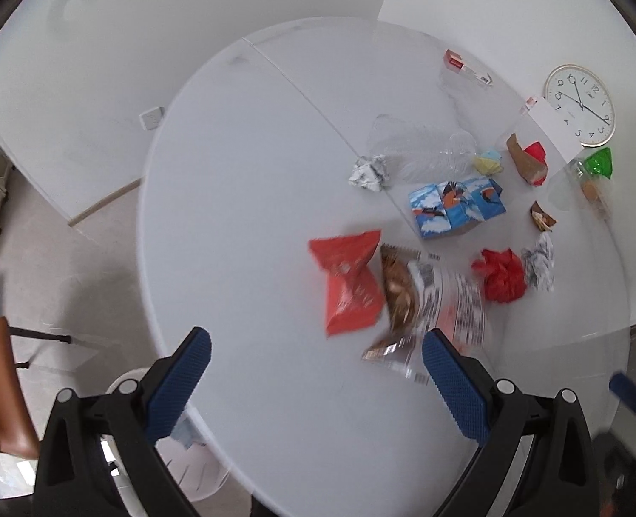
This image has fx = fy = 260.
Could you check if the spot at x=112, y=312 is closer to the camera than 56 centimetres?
Nope.
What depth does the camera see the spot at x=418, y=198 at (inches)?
Roughly 9.3 inches.
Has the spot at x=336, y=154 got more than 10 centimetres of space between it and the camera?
Yep.
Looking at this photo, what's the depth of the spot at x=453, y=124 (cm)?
Roughly 33.3 centimetres.
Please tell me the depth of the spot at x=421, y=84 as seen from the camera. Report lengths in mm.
Roughly 367 millimetres.
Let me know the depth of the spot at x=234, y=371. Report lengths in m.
Roughly 0.167 metres.
